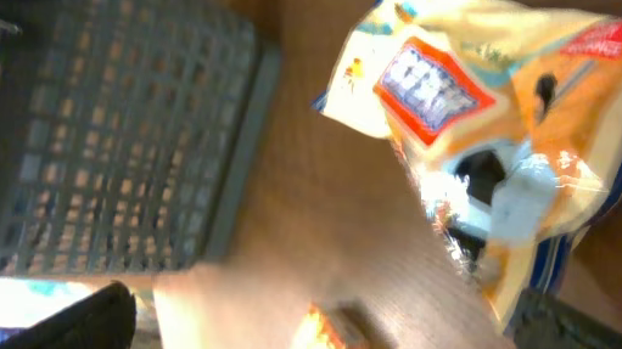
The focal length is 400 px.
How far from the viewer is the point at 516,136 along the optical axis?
0.528 ft

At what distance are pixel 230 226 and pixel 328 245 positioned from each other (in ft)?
0.819

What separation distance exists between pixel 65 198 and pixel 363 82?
1.174 feet

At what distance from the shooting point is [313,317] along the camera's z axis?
0.292m

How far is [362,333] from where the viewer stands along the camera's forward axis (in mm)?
277

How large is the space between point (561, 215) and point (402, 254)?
0.131 m

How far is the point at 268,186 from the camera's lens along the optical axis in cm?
47.4

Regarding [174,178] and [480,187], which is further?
[174,178]

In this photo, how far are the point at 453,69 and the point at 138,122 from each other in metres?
0.364

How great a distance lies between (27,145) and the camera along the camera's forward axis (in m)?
0.402

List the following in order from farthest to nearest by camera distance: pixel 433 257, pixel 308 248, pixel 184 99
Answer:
pixel 184 99
pixel 308 248
pixel 433 257

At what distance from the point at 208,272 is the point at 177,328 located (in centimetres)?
15.2

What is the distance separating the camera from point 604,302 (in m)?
0.157

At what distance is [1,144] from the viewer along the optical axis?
0.390m

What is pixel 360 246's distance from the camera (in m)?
0.300

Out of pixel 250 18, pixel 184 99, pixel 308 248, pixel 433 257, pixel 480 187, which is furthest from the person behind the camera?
pixel 250 18

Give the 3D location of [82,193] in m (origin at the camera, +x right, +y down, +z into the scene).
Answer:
(-0.251, 0.021, 0.440)

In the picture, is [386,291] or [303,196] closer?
[386,291]

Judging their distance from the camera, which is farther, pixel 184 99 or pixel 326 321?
pixel 184 99

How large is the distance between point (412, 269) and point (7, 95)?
0.400 m

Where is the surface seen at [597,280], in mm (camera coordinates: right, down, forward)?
(119, 44, 161)

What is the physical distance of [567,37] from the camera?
0.552 feet

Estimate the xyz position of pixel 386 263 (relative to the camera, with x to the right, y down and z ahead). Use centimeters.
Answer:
(5.2, 6.1, 27.2)
